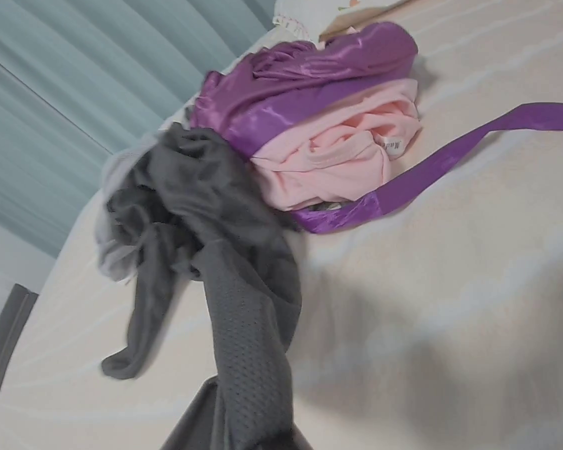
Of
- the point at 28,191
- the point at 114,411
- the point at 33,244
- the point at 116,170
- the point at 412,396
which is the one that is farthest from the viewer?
the point at 33,244

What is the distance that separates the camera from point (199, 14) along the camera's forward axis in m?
1.02

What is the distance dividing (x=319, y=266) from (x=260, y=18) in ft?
4.57

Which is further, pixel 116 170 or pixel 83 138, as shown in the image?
pixel 83 138

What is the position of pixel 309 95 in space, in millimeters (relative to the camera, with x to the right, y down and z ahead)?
(27, -110, 214)

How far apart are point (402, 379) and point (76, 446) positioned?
38.9cm

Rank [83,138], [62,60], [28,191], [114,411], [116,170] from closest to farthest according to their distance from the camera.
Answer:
[114,411] < [116,170] < [62,60] < [83,138] < [28,191]

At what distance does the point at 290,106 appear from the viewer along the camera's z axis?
0.22 metres

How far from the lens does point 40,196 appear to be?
60.72 inches

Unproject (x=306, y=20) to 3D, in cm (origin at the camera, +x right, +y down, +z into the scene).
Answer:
(6.3, -38.8, 43.1)

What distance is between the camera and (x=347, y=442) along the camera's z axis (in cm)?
10.9

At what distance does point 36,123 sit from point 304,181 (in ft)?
6.37

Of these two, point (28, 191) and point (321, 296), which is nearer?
point (321, 296)

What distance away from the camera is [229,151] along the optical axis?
24.1cm

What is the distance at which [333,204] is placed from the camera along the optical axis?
0.21m

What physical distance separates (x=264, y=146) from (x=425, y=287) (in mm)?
173

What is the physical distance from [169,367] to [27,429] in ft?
1.73

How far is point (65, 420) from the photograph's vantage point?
0.24 metres

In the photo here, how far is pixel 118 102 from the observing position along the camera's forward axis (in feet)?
4.04

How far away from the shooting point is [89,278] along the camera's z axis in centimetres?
48.8

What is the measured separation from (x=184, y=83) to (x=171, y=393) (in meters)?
1.47

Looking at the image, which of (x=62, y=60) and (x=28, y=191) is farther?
(x=28, y=191)

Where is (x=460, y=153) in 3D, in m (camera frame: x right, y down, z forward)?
(0.125, -0.049, 0.163)
